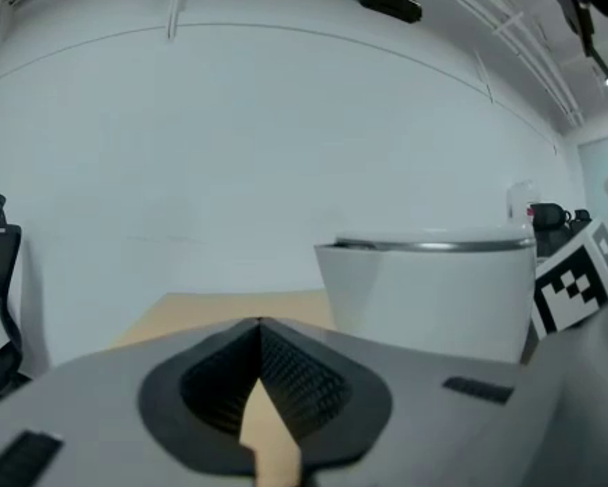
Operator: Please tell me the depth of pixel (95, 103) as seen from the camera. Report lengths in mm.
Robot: approximately 524 mm
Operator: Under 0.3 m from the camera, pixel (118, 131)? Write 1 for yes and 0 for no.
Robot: 0
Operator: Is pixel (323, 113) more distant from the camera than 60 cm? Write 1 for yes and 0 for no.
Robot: 1
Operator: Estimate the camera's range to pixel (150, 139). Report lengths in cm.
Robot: approximately 64.3 cm
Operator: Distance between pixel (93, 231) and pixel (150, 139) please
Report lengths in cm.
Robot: approximately 46.5 cm
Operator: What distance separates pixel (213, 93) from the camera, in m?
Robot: approximately 0.708 m
